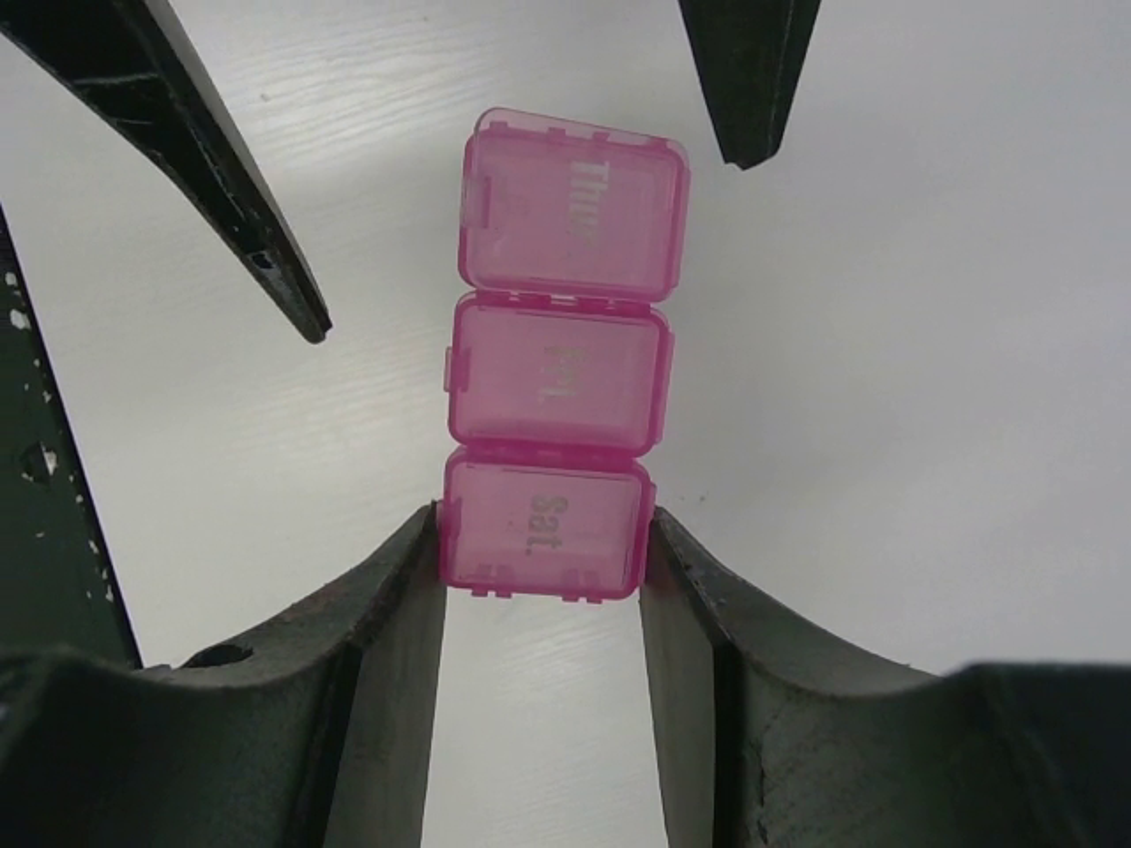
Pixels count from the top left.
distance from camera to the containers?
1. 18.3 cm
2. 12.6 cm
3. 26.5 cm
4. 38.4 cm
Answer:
2
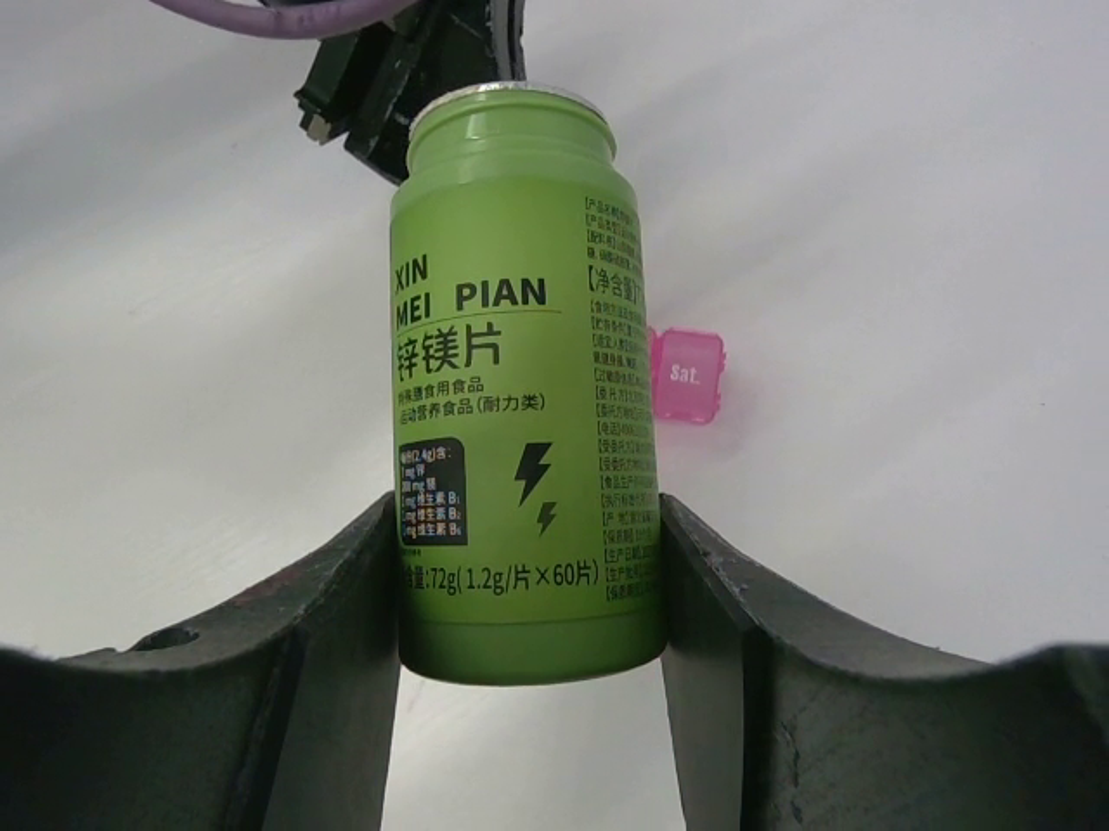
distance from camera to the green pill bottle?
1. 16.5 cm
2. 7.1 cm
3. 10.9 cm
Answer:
3
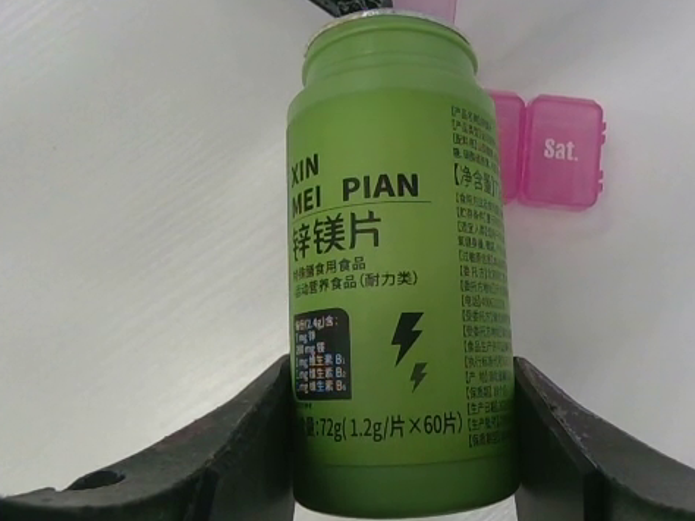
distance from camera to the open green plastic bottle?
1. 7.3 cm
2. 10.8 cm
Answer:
2
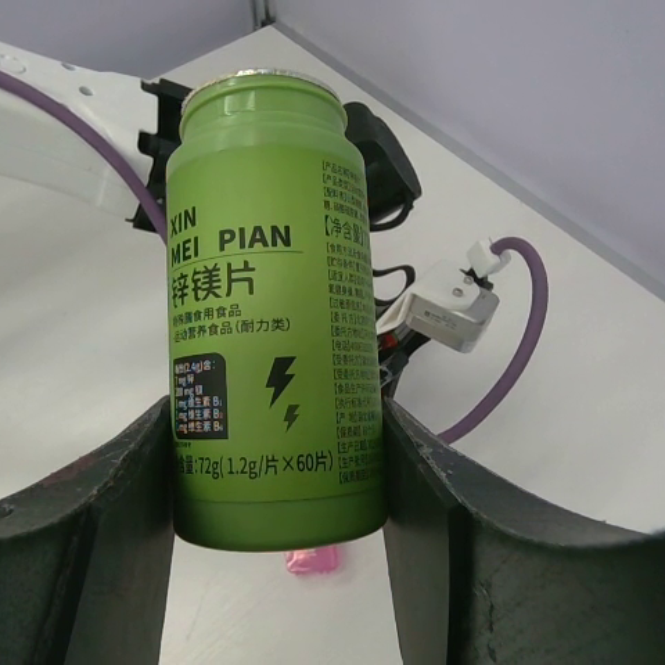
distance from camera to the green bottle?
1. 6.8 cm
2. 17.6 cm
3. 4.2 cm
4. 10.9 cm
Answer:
4
